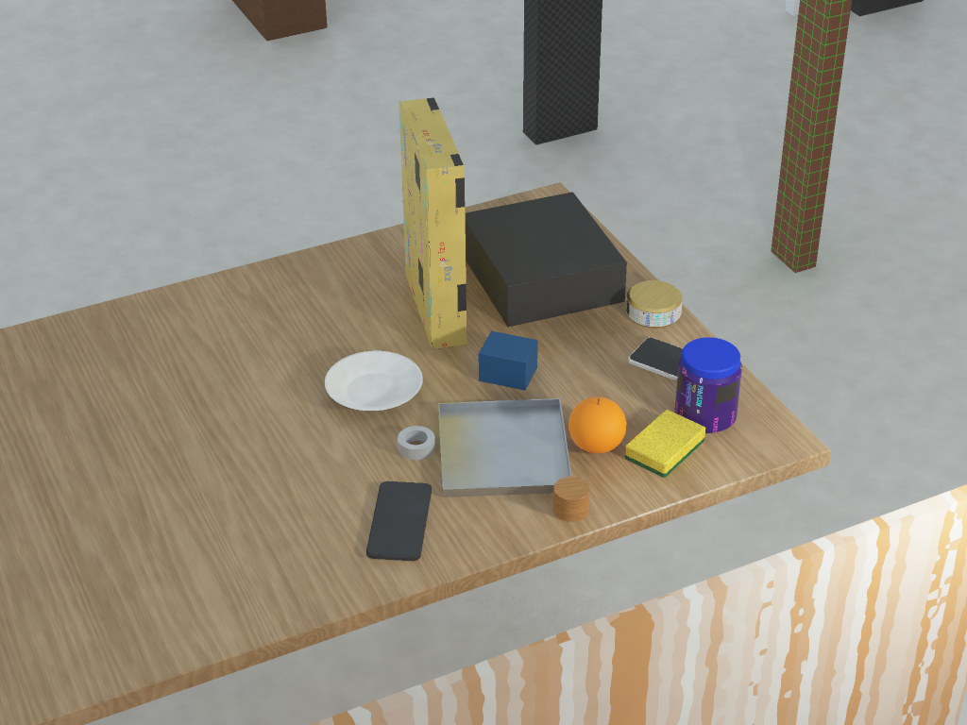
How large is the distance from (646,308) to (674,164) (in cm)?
208.9

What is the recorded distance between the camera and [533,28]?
449.0 cm

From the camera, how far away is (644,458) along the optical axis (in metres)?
2.320

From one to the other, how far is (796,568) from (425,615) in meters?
1.443

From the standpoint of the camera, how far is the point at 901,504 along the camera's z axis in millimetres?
3503

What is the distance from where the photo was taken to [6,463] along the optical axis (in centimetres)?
234.8

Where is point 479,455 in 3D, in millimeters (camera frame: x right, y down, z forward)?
(-6, 128, 2350)

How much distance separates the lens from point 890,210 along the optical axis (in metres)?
4.406

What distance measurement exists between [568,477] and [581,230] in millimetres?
548

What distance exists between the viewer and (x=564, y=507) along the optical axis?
7.329 feet

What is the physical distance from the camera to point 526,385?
8.099 feet

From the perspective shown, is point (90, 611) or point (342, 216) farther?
point (342, 216)

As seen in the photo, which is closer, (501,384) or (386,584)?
(386,584)

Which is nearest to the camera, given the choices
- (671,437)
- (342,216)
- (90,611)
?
(90,611)

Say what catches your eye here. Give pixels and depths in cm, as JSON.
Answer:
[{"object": "sponge", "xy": [665, 443], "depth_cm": 233.5}, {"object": "jar", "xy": [709, 383], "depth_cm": 233.1}]

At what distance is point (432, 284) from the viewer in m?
2.479

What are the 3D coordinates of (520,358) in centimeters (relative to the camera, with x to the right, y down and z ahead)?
(5.4, -0.6, 244.5)

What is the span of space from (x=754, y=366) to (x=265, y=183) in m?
1.447
